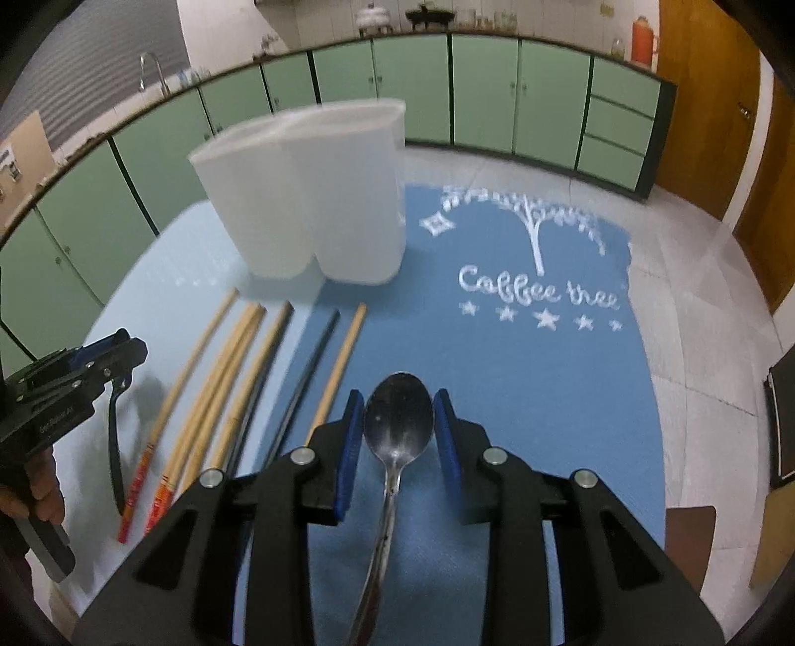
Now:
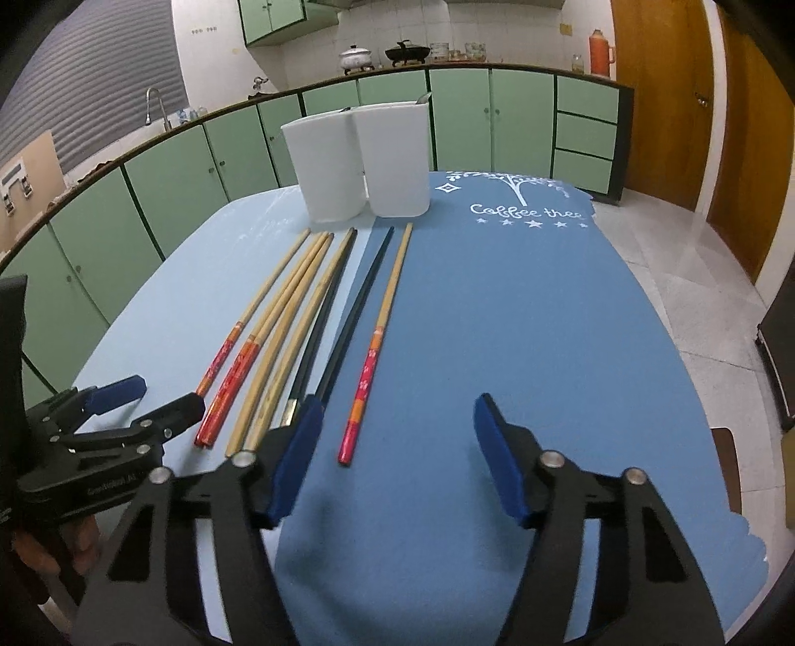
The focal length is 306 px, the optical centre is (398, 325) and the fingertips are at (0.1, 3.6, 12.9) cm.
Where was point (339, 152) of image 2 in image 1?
[269, 194]
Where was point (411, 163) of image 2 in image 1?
[372, 209]
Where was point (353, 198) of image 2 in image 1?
[294, 251]
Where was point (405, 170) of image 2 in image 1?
[363, 220]
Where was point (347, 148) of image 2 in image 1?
[279, 189]
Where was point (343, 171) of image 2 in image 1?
[277, 218]
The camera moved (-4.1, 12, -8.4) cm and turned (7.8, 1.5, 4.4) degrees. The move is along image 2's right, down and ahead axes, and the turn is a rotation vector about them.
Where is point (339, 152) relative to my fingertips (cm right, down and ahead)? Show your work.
Same point in image 1: (269, 194)
Lens distortion: too large to triangulate
Estimated depth ≈ 27.3 cm
Right of the camera ≈ -6.1 cm
Down from the camera ≈ -17.7 cm
From the fingertips = (right, down, depth) - fingertips = (-6.1, -17.7, 27.3) - (0.1, 3.6, 12.9) = (-6.2, -21.3, 14.4) cm
If I closed now, would that point be between the fingertips? no
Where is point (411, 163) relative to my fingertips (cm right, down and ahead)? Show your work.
Same point in image 1: (372, 209)
Lens distortion: too large to triangulate
Estimated depth ≈ 27.5 cm
Right of the camera ≈ 1.3 cm
Down from the camera ≈ -16.2 cm
From the fingertips = (right, down, depth) - fingertips = (1.3, -16.2, 27.5) - (0.1, 3.6, 12.9) = (1.2, -19.8, 14.6) cm
If I closed now, would that point be between the fingertips? no
